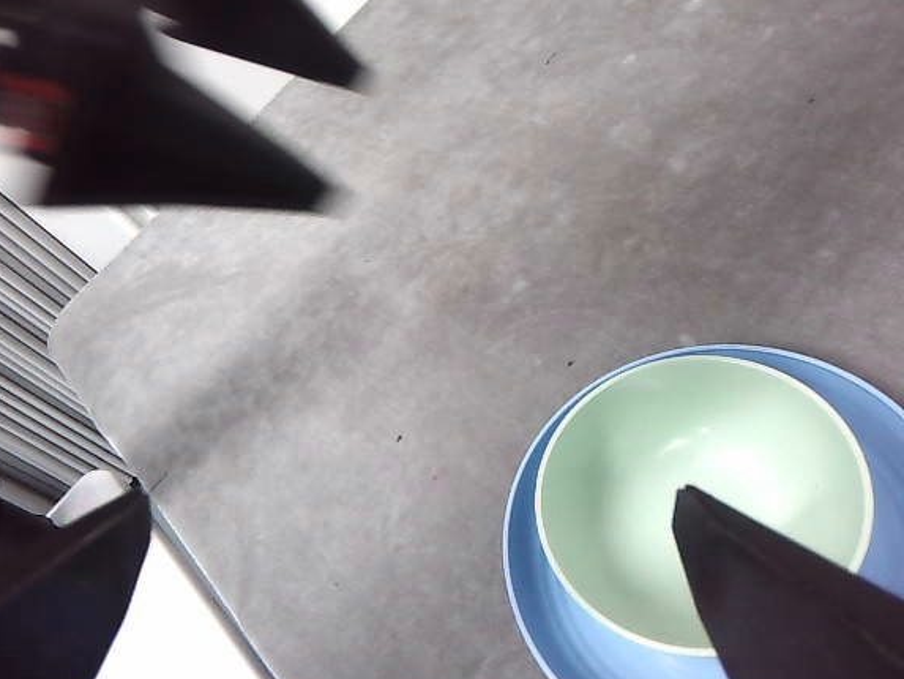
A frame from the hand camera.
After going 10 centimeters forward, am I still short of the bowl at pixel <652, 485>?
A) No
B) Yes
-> B)
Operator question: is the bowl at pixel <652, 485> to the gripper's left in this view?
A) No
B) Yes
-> A)
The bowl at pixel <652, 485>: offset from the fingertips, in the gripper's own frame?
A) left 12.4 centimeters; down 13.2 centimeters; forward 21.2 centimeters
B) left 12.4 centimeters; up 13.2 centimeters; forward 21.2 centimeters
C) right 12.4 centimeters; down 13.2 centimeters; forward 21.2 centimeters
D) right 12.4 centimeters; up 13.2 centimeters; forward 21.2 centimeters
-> C)
